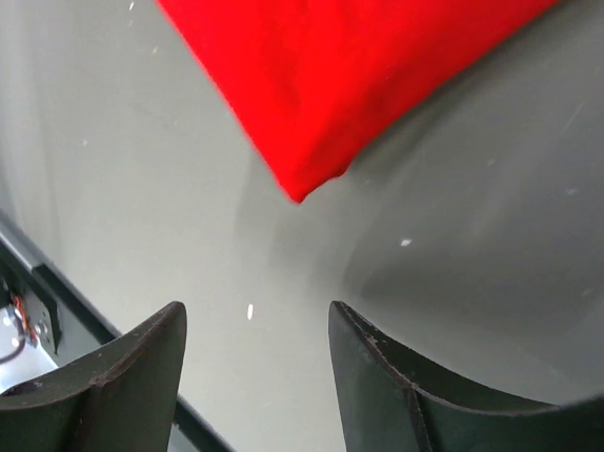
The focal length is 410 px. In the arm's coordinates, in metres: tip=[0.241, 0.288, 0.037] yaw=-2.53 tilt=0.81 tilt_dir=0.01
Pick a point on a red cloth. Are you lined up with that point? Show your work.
Red cloth: at (315, 74)
Where the gripper would land if lowered straight down: (300, 282)
Error right in the image ≈ 0.019 m
Error up in the image ≈ 0.079 m
Image right, in the arm's axes = (cos(yaw), sin(yaw)) = (cos(-2.53), sin(-2.53)) = (-0.819, -0.574)
Image up, in the arm's axes = (-sin(yaw), cos(yaw)) = (0.574, -0.819)
Move = error right · image right + error up · image up = 0.019 · (-0.819, -0.574) + 0.079 · (0.574, -0.819) = (0.030, -0.076) m
New position = tip + move = (0.241, 0.288) + (0.030, -0.076) = (0.271, 0.212) m
Distance to move = √(0.030² + (-0.076)²) = 0.082 m
Lined up (within 0.02 m)? 0.082 ≥ 0.02, so no
